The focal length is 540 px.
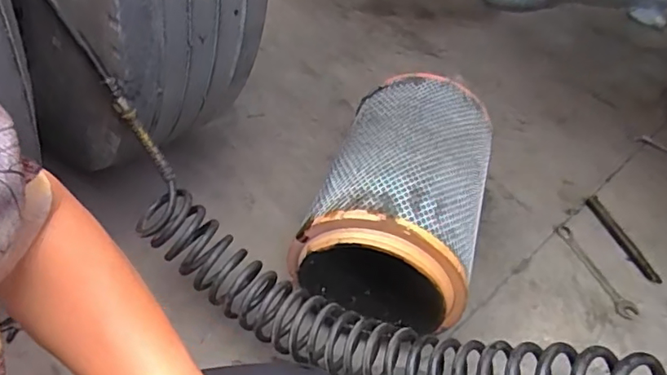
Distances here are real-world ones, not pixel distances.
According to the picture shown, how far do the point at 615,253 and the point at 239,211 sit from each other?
2.493 feet

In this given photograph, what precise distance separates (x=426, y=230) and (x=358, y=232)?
0.305 ft

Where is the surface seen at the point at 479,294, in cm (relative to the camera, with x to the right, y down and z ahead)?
(26.6, 19.6, 99.3)

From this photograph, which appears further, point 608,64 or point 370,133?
point 608,64

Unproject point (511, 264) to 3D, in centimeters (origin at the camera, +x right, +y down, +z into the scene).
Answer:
(34.6, 15.0, 105.6)

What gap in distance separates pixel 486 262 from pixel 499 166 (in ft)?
0.99

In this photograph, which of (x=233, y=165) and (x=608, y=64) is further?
(x=608, y=64)

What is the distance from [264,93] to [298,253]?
72.9 centimetres

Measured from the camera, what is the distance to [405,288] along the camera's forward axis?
3.032ft

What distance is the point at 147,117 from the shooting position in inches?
31.64

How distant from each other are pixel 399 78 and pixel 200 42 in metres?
0.42

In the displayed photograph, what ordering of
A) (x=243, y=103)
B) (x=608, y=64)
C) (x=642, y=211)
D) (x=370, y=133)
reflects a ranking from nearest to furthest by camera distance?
(x=370, y=133), (x=642, y=211), (x=243, y=103), (x=608, y=64)

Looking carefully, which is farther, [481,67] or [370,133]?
[481,67]

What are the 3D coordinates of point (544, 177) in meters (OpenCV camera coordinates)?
(0.495, -0.024, 1.277)

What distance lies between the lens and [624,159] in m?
1.33

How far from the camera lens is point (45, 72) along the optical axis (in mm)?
797

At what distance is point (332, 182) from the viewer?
84.1 centimetres

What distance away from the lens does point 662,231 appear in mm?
1155

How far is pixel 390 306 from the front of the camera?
93.0 centimetres

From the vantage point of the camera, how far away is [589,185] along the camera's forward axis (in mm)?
1260

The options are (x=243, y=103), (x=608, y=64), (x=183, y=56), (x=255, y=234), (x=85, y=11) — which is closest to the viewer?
(x=85, y=11)

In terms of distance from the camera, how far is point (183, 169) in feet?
3.89

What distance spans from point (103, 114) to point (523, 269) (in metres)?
0.80
